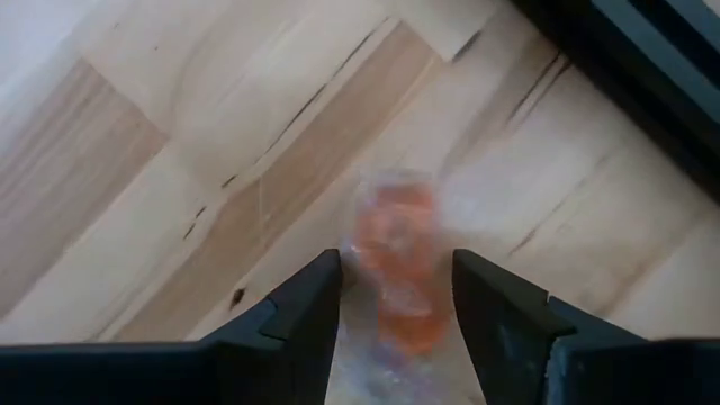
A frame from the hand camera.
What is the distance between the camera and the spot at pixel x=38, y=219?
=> approximately 11.3cm
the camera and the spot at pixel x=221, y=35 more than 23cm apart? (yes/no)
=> no
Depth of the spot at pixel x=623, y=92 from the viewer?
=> approximately 10.8cm
